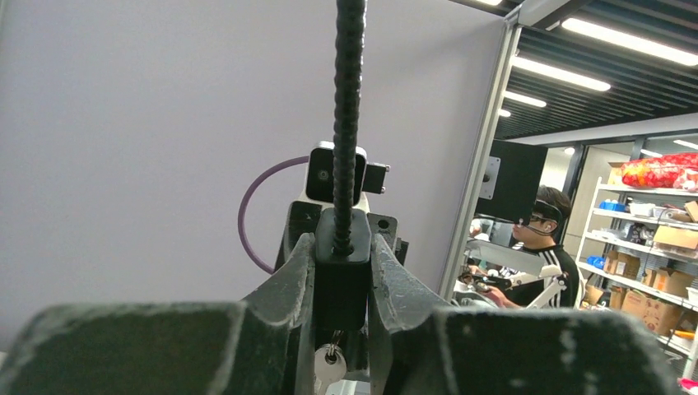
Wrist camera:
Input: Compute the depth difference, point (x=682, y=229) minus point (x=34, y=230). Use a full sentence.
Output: Along the optical axis, point (x=682, y=229) is offset behind point (x=34, y=230) by 2546 mm.
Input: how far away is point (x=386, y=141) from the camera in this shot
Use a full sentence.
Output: Point (x=386, y=141) sits 782 mm from the camera.
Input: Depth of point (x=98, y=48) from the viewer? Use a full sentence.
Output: The estimated depth of point (x=98, y=48) from the camera is 712 mm.
